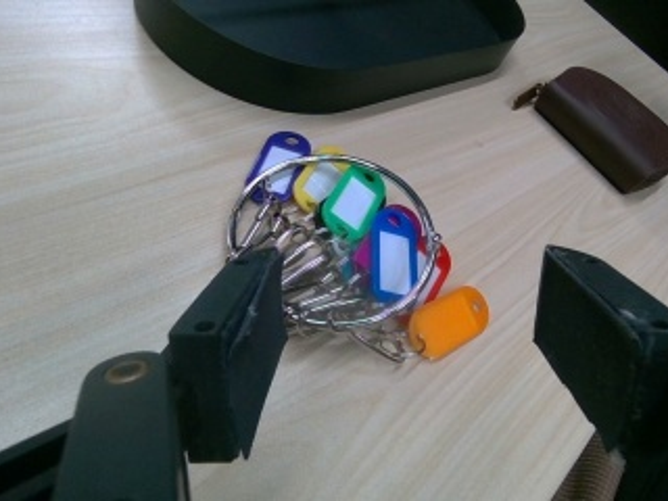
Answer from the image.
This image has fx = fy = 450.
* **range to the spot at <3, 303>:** 147 millimeters
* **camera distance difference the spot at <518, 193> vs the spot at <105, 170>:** 82 millimeters
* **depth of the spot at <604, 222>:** 280 millimeters
